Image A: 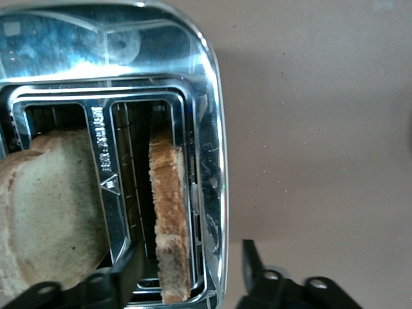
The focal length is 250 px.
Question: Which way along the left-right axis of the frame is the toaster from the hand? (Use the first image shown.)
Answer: Left

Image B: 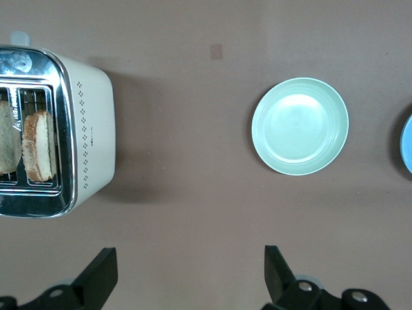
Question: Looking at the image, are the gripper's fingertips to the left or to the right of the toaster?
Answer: Right

